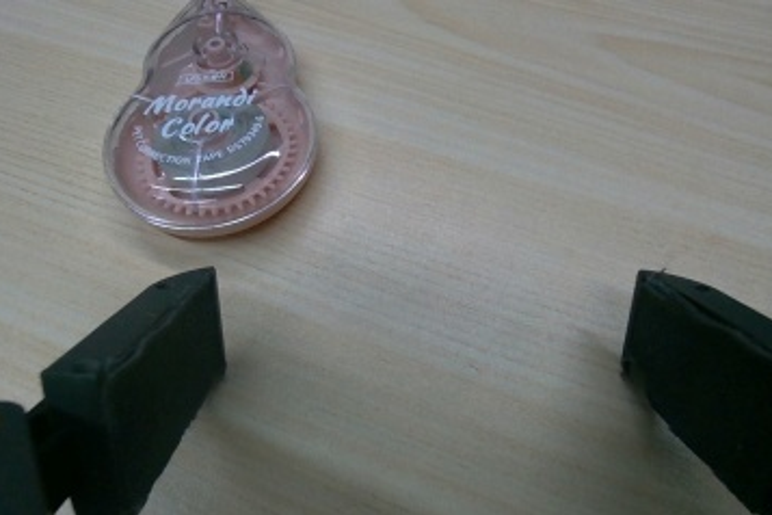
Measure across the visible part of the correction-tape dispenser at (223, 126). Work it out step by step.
Real size: about 4.9 cm
Opposite edges: (141, 84), (310, 171)
Apparent size = sqrt((310 - 141)^2 + (171 - 84)^2) = 190 px
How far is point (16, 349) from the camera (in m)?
0.102
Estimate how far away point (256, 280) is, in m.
0.110
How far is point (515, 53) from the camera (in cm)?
14.8
